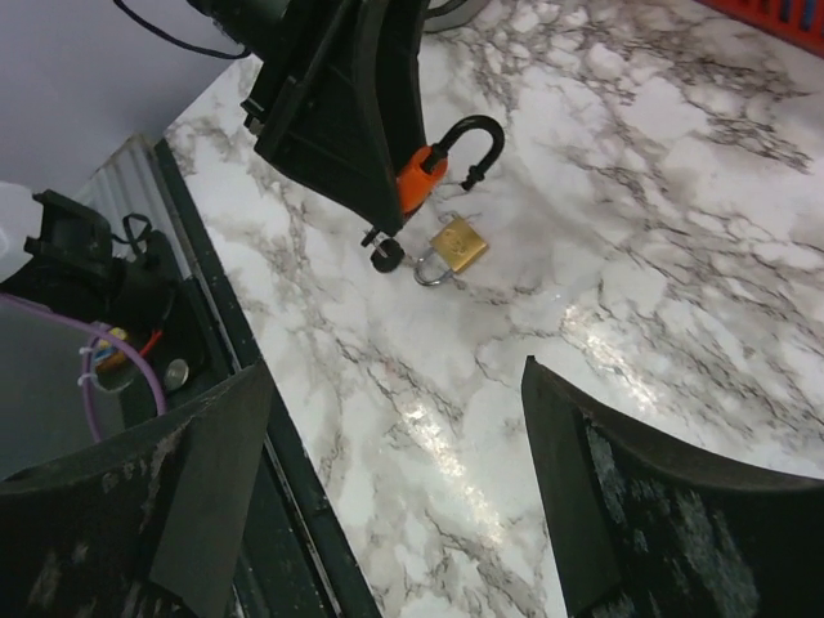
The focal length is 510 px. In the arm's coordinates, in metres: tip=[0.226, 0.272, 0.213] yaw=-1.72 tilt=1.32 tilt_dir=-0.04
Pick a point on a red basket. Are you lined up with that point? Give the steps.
Red basket: at (793, 19)
Going straight down, the gripper lands at: (536, 461)
Offset right in the picture ≈ 0.195 m
Offset up in the picture ≈ 0.246 m
Picture right, in the arm's axes = (cos(yaw), sin(yaw)) = (cos(-1.72), sin(-1.72)) = (-0.149, -0.989)
Picture up, in the arm's axes = (-sin(yaw), cos(yaw)) = (0.989, -0.149)
Move = offset right · picture right + offset up · picture up = 0.195 · (-0.149, -0.989) + 0.246 · (0.989, -0.149) = (0.214, -0.230) m
Target = tip + move = (0.226, 0.272) + (0.214, -0.230) = (0.440, 0.042) m
Length of the move = √(0.214² + (-0.230)²) = 0.314 m
Lined up (within 0.02 m)? 0.314 ≥ 0.02, so no
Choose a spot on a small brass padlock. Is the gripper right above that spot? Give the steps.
Small brass padlock: at (458, 245)
Going straight down, the gripper lands at: (536, 461)
Offset right in the picture ≈ -0.037 m
Offset up in the picture ≈ 0.156 m
Picture right, in the arm's axes = (cos(yaw), sin(yaw)) = (cos(-1.72), sin(-1.72)) = (-0.149, -0.989)
Picture up, in the arm's axes = (-sin(yaw), cos(yaw)) = (0.989, -0.149)
Move = offset right · picture right + offset up · picture up = -0.037 · (-0.149, -0.989) + 0.156 · (0.989, -0.149) = (0.160, 0.013) m
Target = tip + move = (0.226, 0.272) + (0.160, 0.013) = (0.386, 0.285) m
Length of the move = √(0.160² + 0.013²) = 0.161 m
Lined up (within 0.02 m)? 0.161 ≥ 0.02, so no
